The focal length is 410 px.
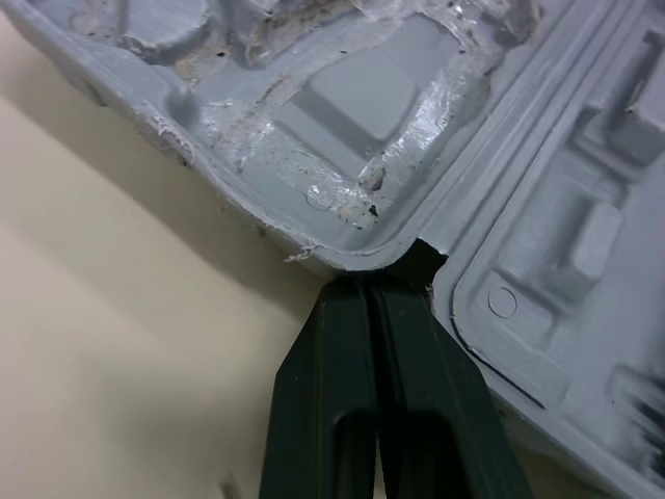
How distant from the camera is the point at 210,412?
0.325 ft

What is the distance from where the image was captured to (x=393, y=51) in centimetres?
11.6

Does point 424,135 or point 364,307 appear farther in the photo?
point 424,135

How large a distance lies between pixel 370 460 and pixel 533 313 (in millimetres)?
56

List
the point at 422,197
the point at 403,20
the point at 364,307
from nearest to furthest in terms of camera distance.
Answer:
the point at 364,307, the point at 422,197, the point at 403,20

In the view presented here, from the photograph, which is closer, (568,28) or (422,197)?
(422,197)

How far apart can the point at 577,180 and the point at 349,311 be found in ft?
0.276

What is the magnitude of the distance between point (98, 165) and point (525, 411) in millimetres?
130

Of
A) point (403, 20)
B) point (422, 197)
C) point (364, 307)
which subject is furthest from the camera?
point (403, 20)

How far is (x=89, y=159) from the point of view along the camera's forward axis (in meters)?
0.123

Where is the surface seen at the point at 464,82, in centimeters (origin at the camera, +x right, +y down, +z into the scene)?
(3.9, -4.9, 11.8)

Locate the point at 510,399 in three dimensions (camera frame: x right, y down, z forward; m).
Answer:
(0.035, 0.029, 0.078)

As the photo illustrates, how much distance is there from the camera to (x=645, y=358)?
0.099 metres

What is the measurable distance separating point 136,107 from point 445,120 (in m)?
0.078

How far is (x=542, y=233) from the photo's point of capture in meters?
0.102

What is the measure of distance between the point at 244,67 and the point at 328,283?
62 mm

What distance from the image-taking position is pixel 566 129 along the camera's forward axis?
0.113 metres

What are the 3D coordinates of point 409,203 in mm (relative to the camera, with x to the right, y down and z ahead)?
(18, -11, 94)

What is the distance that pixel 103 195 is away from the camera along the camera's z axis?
0.119 metres

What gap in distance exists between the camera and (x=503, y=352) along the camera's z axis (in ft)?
0.276

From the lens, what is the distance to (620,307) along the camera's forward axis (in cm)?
10.3
